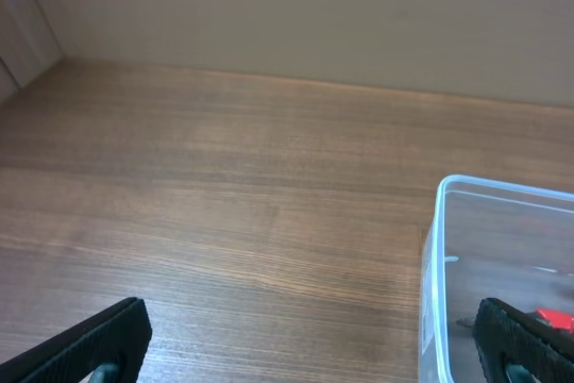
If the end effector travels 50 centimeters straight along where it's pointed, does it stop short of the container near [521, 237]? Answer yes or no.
No.
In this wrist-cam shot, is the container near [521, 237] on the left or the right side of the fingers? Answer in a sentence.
I'm going with right.
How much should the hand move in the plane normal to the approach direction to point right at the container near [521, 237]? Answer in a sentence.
It's 20.3 centimeters right and 11.6 centimeters down.
